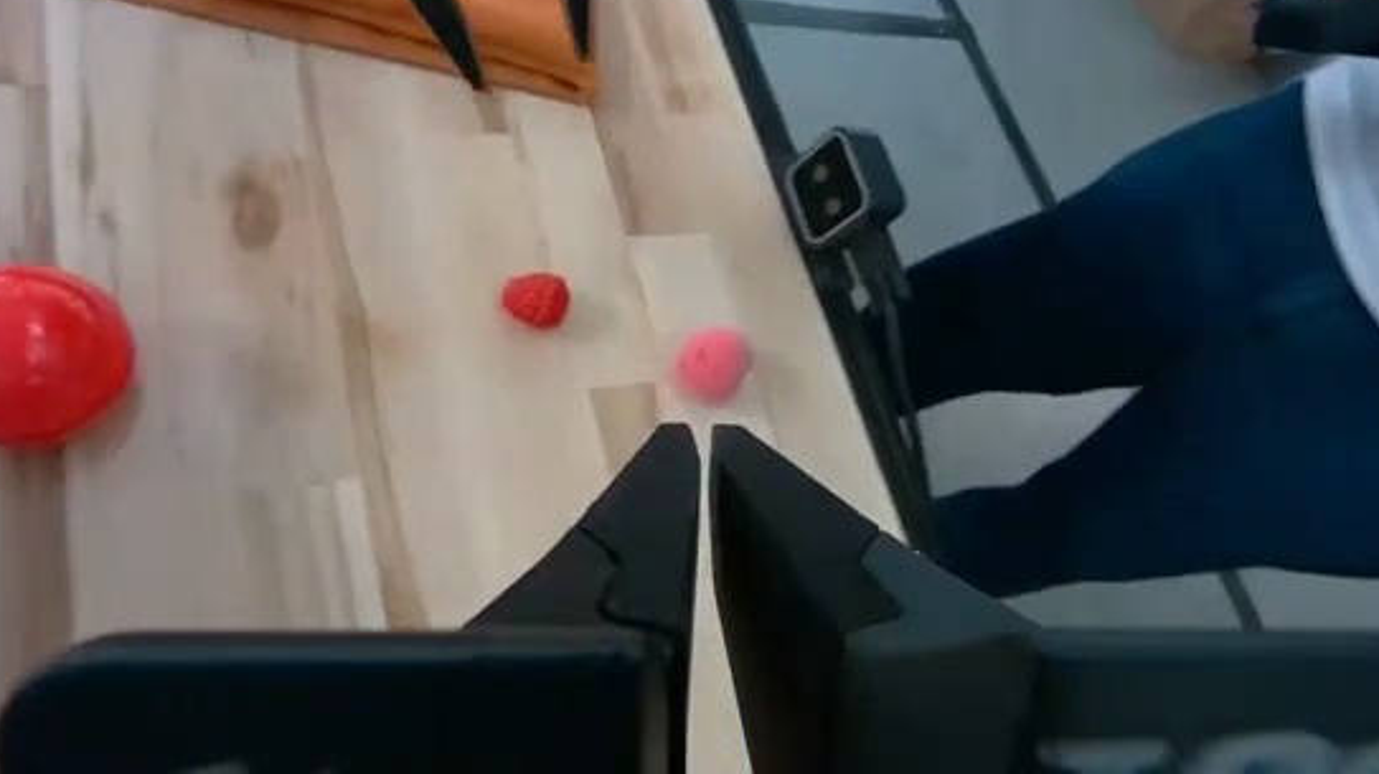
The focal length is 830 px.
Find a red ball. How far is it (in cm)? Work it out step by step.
Pixel: (21, 354)
Edge pixels: (22, 265), (22, 450)
Apparent span = 450 − 265 = 185 px
Physical span ≈ 5.5 cm
Distance = focal length × physical span / apparent span = 830 × 5.5 / 185 = 24.7 cm
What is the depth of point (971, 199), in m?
1.905
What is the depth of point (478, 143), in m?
0.369
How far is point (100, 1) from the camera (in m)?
0.324
